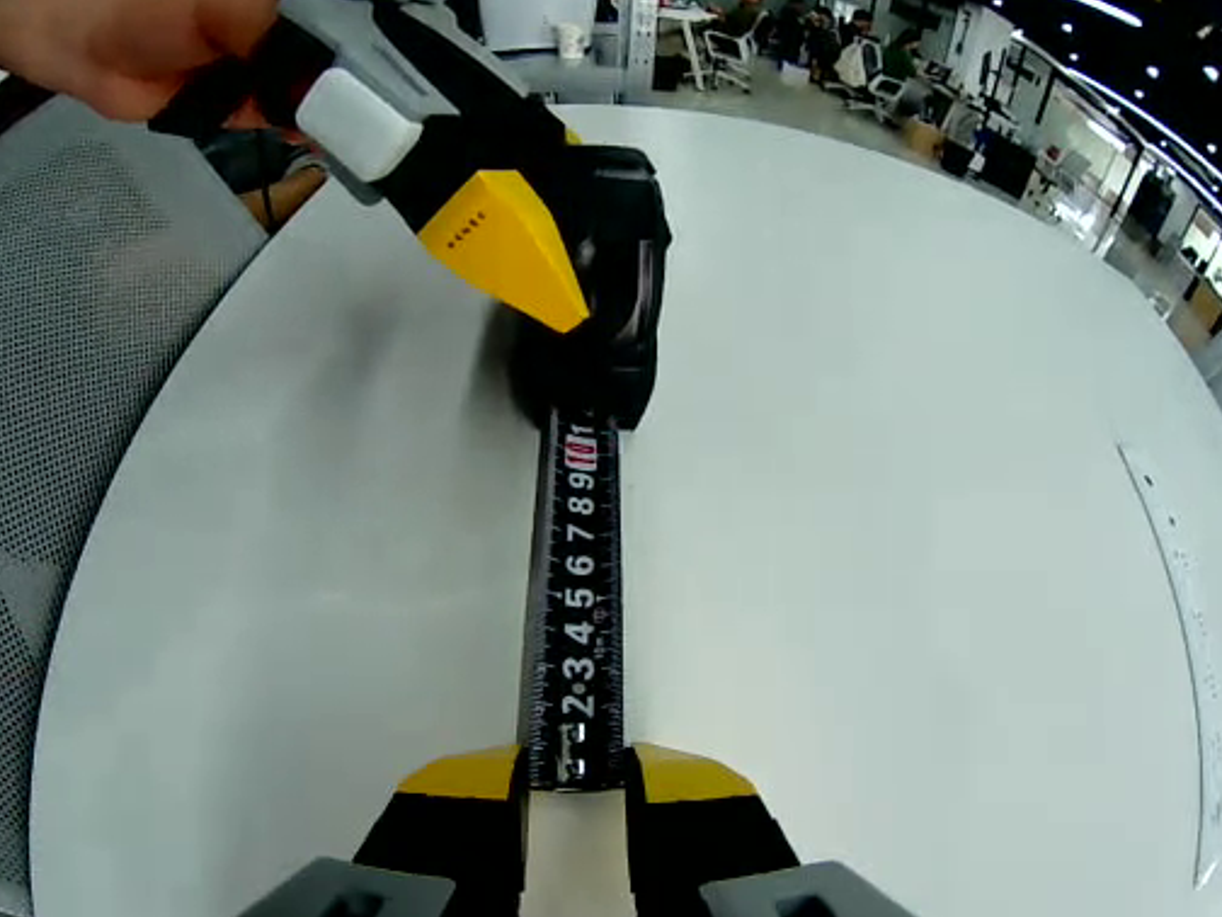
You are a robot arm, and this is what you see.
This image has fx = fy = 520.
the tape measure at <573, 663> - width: 2.4 cm
